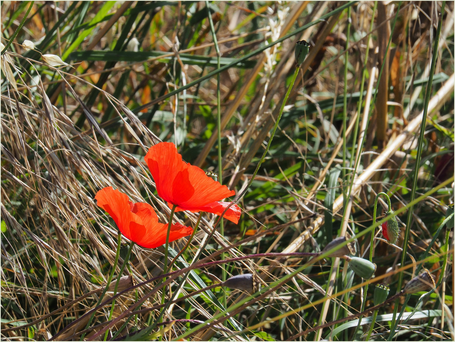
How much jaw opening does the poppy seed pod at <241, 282> require? Around 0.8 cm.
Roughly how long would you say the poppy seed pod at <241, 282> is? Around 1.8 cm.
